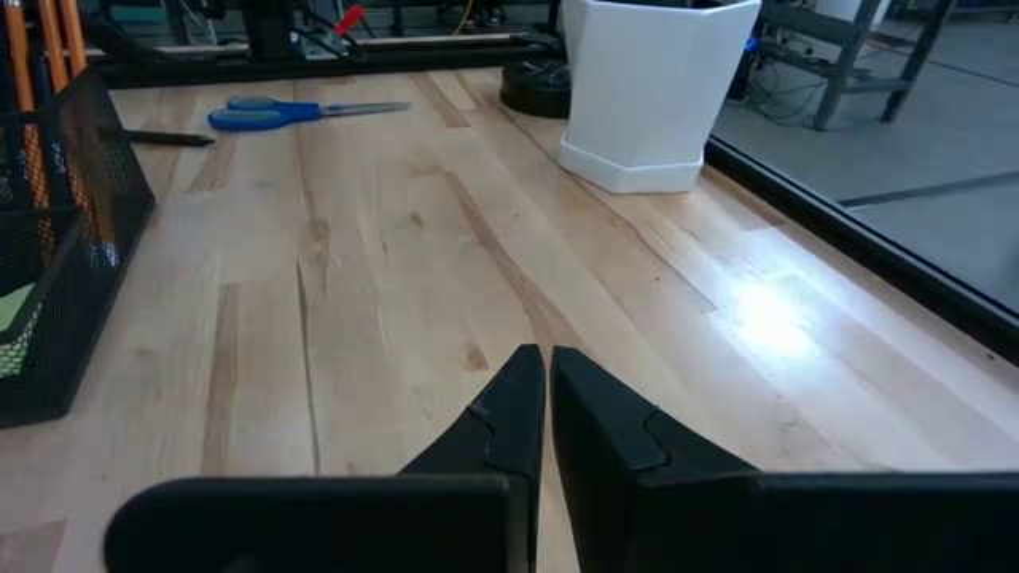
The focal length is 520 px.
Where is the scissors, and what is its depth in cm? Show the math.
Pixel: (252, 113)
Endpoints: (210, 113), (371, 113)
Apparent size = 371 − 210 = 161 px
Real size ≈ 15.1 cm
Depth = focal length × real size / apparent size = 520 × 15.1 / 161 = 48.8 cm
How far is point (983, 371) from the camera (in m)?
0.268
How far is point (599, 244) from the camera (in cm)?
35.6
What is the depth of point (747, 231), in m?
0.377
